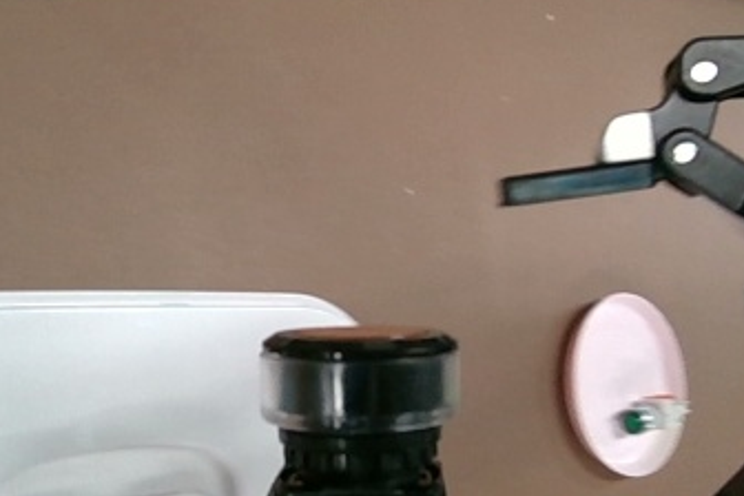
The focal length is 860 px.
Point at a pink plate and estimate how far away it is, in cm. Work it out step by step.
Location: (625, 381)
Opposite edges: (625, 293), (625, 474)
Size in the image = 474 - 293 = 181 px
Actual size: about 18.2 cm
Depth = focal length * actual size / size in the image = 860 * 18.2 / 181 = 86.5 cm
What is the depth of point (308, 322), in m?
0.467
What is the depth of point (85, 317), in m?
0.386
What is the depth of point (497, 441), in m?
0.758
